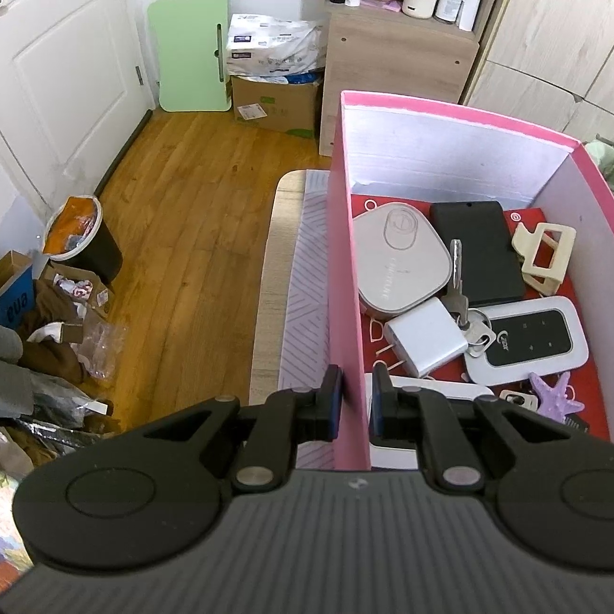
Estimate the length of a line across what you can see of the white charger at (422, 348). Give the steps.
Real size ≈ 4.3 cm
Edges: (402, 314), (435, 369)
Apparent size = √((435 − 402)² + (369 − 314)²) = 64 px
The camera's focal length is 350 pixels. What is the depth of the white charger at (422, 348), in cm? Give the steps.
Depth = focal length × real size / apparent size = 350 × 4.3 / 64 = 23.5 cm
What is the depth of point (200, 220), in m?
1.106
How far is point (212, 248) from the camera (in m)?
1.064
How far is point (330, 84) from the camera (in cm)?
102.2
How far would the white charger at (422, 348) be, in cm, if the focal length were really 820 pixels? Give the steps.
Depth = focal length × real size / apparent size = 820 × 4.3 / 64 = 55.1 cm
